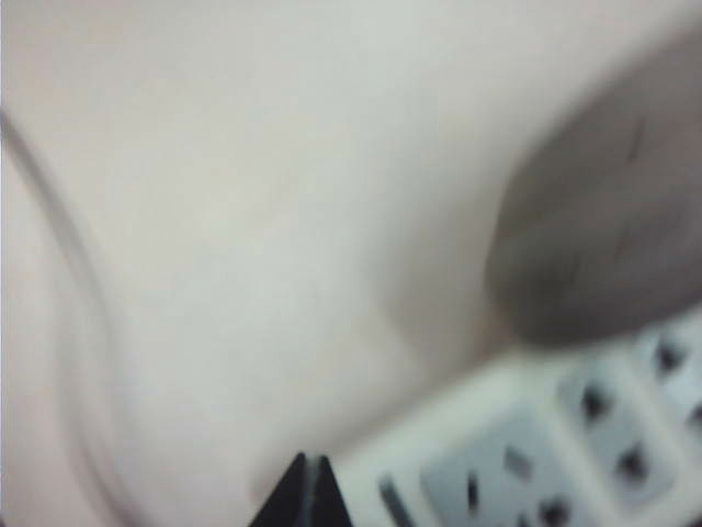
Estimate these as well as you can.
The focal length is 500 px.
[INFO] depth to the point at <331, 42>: 19 cm.
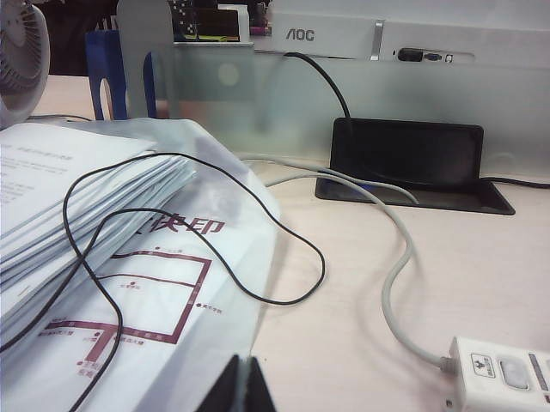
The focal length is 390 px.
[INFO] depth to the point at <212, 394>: 8 cm.
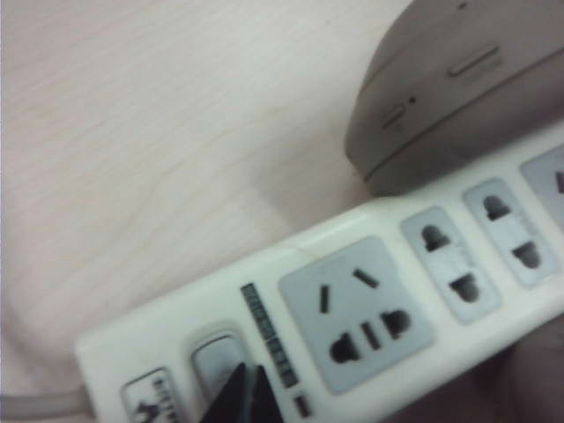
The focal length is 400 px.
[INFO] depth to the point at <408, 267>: 11 cm.
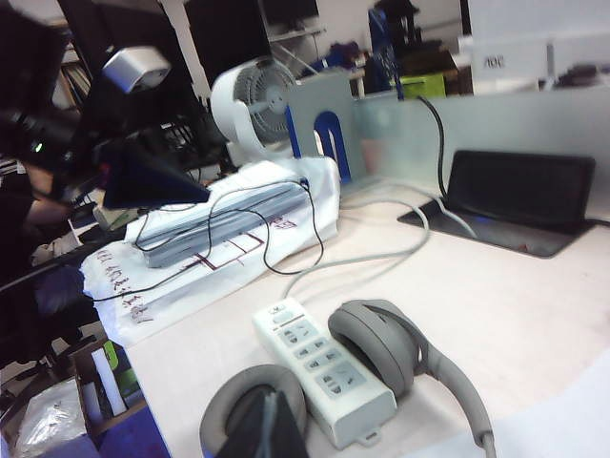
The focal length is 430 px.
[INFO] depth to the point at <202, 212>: 76 cm.
